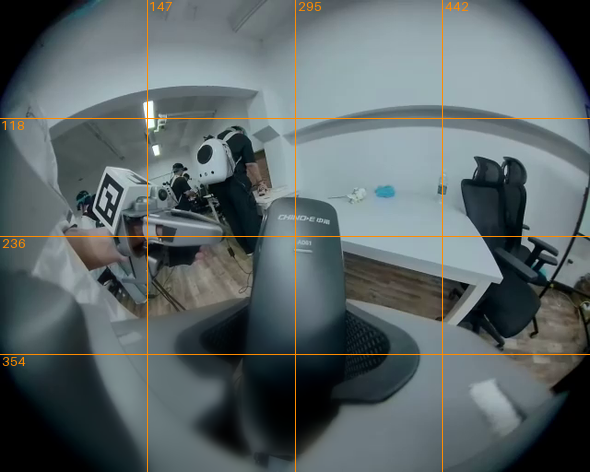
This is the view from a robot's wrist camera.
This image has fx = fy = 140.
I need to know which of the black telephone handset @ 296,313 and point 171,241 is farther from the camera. Point 171,241.
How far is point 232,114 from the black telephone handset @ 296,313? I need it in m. 3.291 m.
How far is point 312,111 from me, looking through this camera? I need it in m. 1.241 m.
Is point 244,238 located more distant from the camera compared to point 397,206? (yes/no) Yes.
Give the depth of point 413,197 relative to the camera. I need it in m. 0.863 m.
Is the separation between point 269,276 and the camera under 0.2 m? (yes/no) Yes.
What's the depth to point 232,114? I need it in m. 2.076 m.
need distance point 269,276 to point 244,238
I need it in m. 1.716 m.
